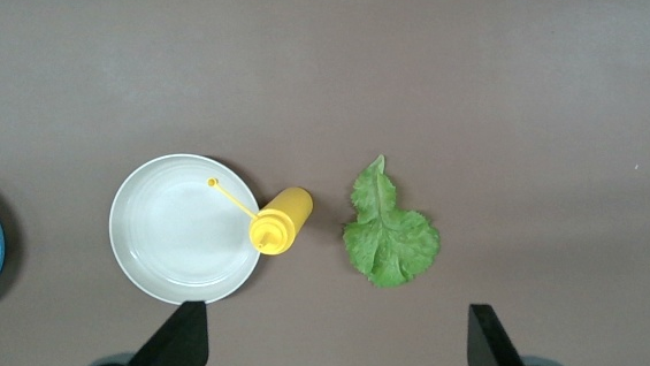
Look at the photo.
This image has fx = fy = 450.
If grasping right here misses the green lettuce leaf, was the gripper too far to the right or left in the camera view? Answer: Left
If someone slid the green lettuce leaf farther out on the gripper's same side, would it move right or left as seen by the camera? Answer: Right
